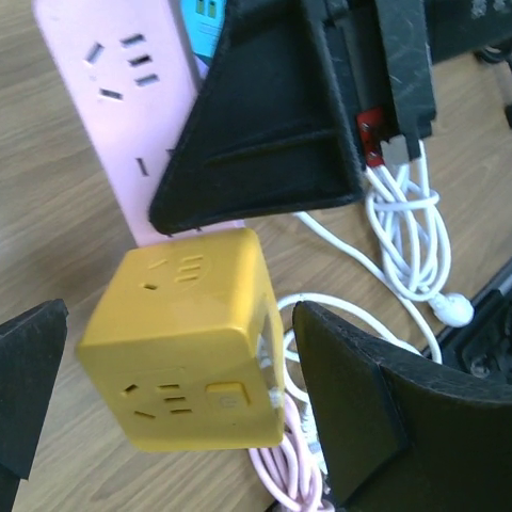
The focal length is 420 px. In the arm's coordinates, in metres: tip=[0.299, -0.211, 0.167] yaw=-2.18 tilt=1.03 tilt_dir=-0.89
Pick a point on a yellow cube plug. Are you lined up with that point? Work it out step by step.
Yellow cube plug: at (188, 341)
Where the gripper would land if lowered straight down: (179, 307)
Error right in the image ≈ -0.010 m (as if seen from straight overhead; perspective puts the point's pixel right of the landing spot)
Error up in the image ≈ -0.008 m
Image right, in the arm's axes = (cos(yaw), sin(yaw)) = (cos(-2.18), sin(-2.18)) = (-0.572, -0.820)
Image up, in the arm's axes = (-sin(yaw), cos(yaw)) = (0.820, -0.572)
Move = error right · image right + error up · image up = -0.010 · (-0.572, -0.820) + (-0.008) · (0.820, -0.572) = (-0.001, 0.013) m
New position = tip + move = (0.299, -0.211) + (-0.001, 0.013) = (0.298, -0.198) m
Distance to move = √((-0.001)² + 0.013²) = 0.013 m
Lined up (within 0.02 m)? 0.013 < 0.02, so yes
